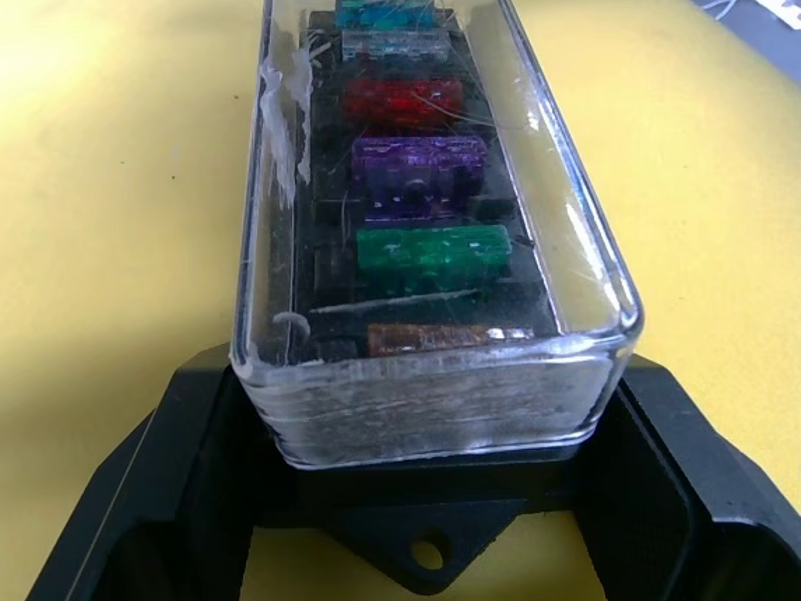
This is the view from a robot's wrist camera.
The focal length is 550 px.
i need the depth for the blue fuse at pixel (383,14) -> 0.110 m
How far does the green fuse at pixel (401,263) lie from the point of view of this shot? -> 0.072 m
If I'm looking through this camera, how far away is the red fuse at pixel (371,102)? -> 0.094 m
